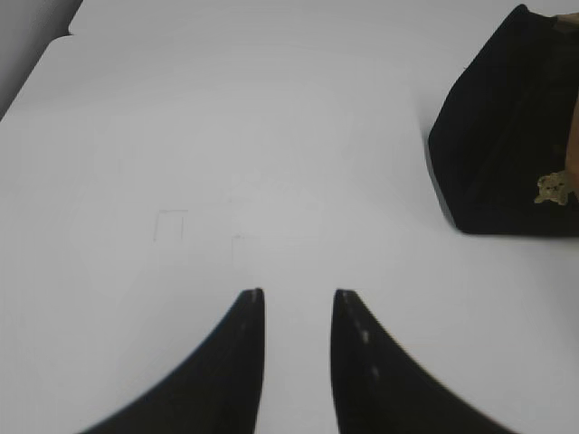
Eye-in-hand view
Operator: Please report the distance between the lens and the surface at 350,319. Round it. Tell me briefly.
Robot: Estimated at 10 cm.
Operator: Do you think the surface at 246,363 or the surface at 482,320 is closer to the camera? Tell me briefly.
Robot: It looks like the surface at 246,363 is nearer.
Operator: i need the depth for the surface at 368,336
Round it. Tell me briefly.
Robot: 9 cm from the camera.
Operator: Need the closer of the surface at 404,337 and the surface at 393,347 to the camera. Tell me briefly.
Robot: The surface at 393,347 is nearer.
